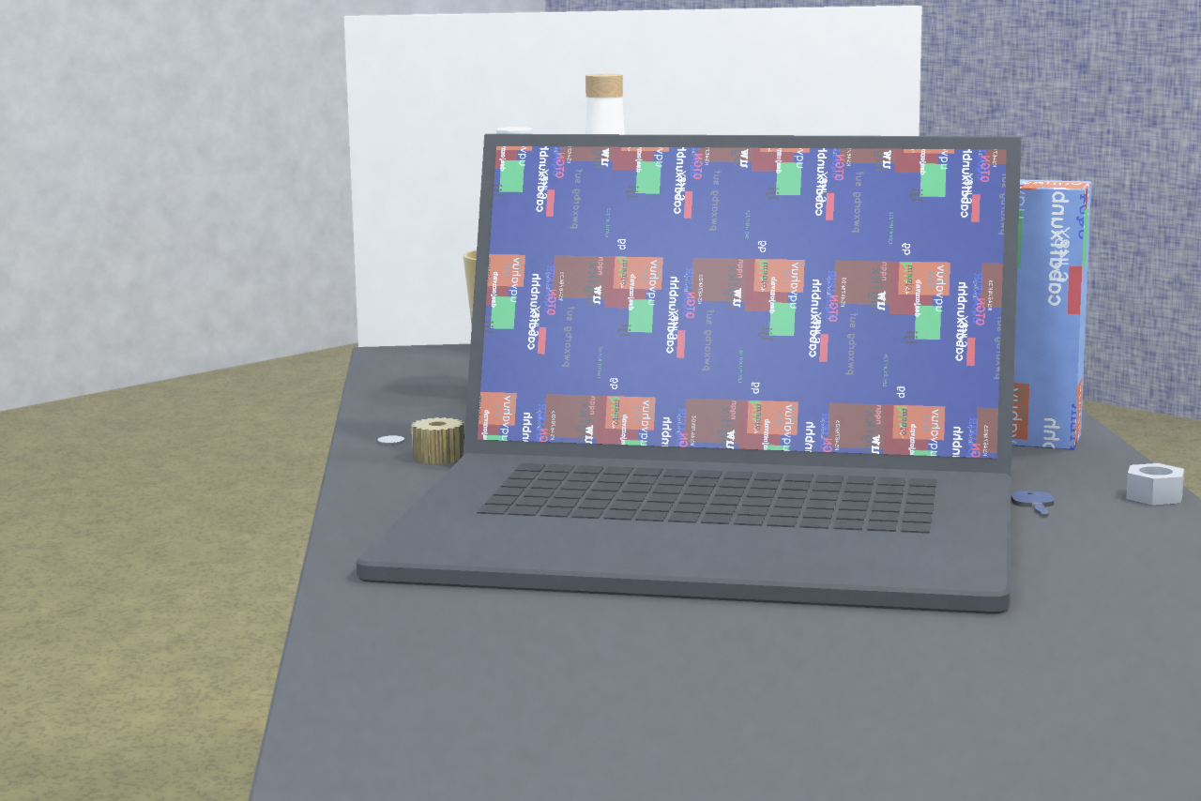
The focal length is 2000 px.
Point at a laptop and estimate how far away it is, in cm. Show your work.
Pixel: (735, 373)
Opposite edges: (469, 362), (1013, 375)
Apparent size = sqrt((1013 - 469)^2 + (375 - 362)^2) = 544 px
Physical size: about 35.1 cm
Distance = focal length * physical size / apparent size = 2000 * 35.1 / 544 = 129.0 cm
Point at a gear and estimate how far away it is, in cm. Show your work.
Pixel: (437, 441)
Opposite edges: (412, 440), (463, 440)
Apparent size = 463 - 412 = 51 px
Physical size: about 3.4 cm
Distance = focal length * physical size / apparent size = 2000 * 3.4 / 51 = 133.3 cm
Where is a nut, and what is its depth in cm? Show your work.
Pixel: (1155, 484)
Opposite edges: (1127, 484), (1182, 484)
Apparent size = 1182 - 1127 = 55 px
Physical size: about 3.2 cm
Distance = focal length * physical size / apparent size = 2000 * 3.2 / 55 = 116.4 cm
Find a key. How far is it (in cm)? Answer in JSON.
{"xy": [1033, 501], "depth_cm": 121.7}
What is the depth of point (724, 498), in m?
1.197
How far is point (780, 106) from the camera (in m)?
1.979
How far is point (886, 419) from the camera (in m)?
1.263
